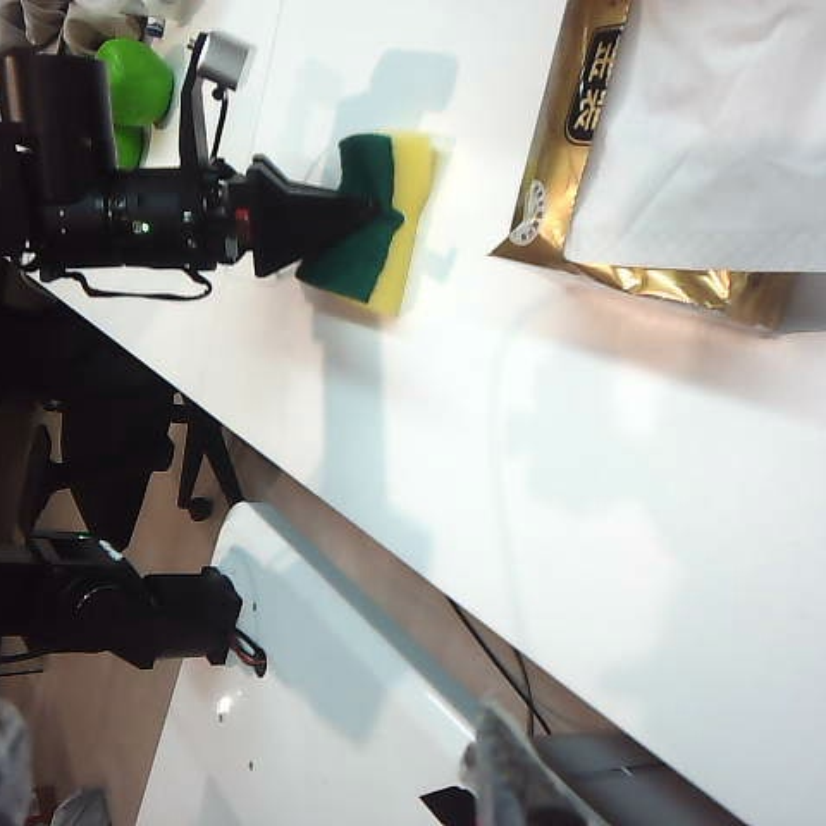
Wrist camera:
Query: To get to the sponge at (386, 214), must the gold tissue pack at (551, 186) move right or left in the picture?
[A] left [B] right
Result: [A]
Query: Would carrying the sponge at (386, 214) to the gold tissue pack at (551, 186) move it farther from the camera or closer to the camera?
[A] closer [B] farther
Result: [A]
